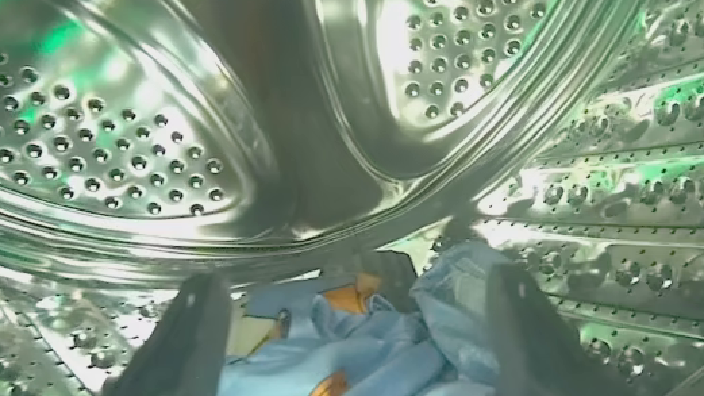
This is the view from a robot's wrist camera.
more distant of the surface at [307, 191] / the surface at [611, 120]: surface at [307, 191]
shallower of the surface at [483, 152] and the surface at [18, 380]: surface at [18, 380]
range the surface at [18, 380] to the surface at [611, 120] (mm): 346
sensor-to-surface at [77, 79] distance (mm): 380
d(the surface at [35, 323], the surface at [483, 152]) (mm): 285
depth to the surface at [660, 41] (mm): 353
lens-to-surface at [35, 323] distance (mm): 380
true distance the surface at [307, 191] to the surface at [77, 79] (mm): 154
